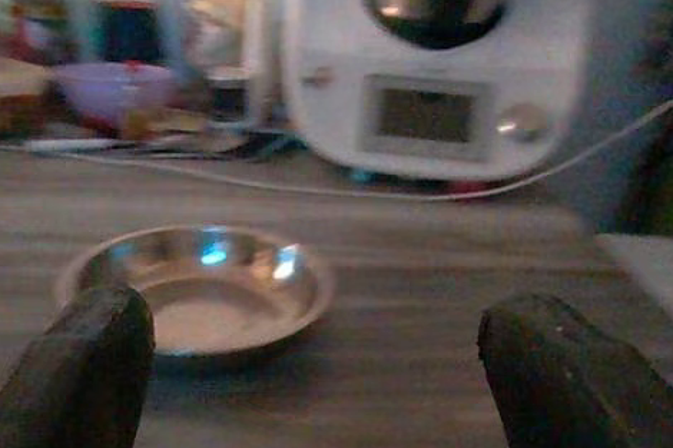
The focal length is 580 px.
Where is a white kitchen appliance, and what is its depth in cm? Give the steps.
Position in the image: (480, 109)
Edge pixels: (284, 62), (587, 62)
Apparent size = 587 - 284 = 303 px
Actual size ~ 28.6 cm
Distance from the camera = focal length * actual size / apparent size = 580 * 28.6 / 303 = 54.7 cm
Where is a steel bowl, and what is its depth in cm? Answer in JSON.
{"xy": [229, 292], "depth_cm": 33.5}
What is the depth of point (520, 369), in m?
0.088
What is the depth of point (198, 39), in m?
0.737
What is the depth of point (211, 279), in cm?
34.3
